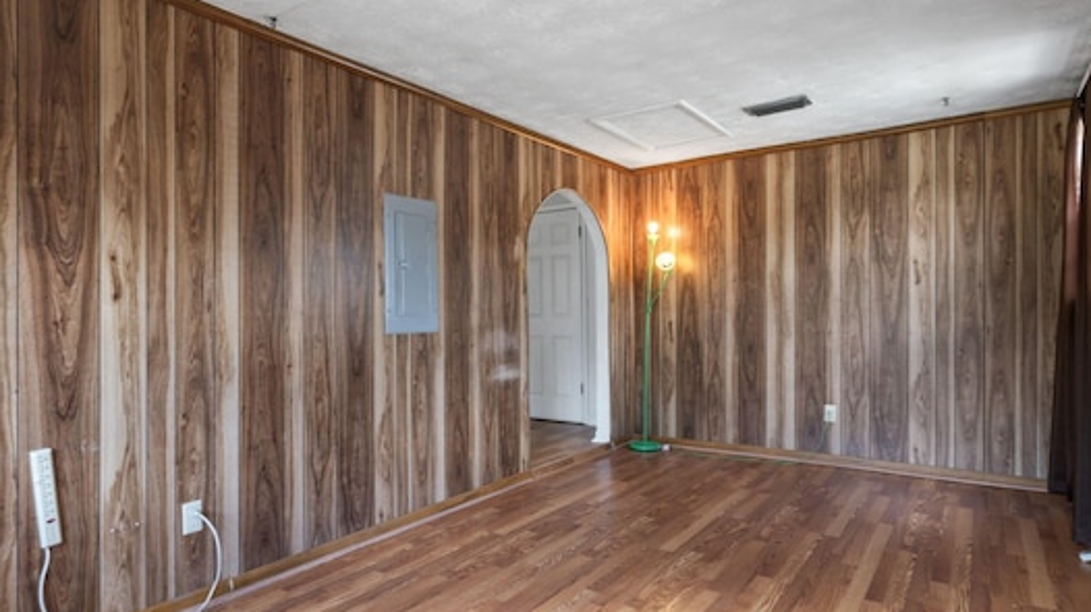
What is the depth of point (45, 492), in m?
2.223
